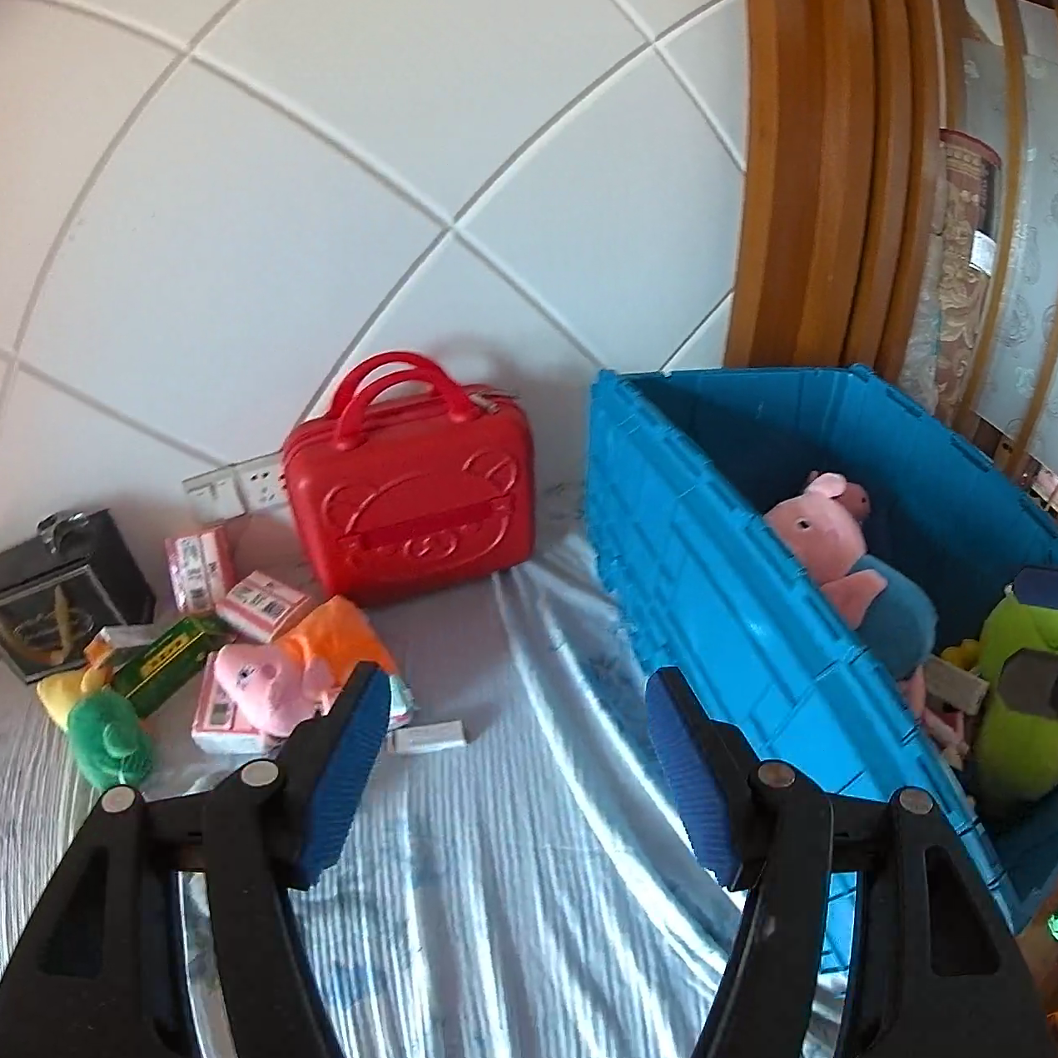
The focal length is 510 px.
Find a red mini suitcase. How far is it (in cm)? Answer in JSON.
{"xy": [410, 494], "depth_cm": 55.7}
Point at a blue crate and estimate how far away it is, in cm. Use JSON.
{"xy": [692, 457], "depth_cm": 36.4}
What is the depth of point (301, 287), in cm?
51.6
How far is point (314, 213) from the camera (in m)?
0.465
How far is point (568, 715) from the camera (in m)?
0.529
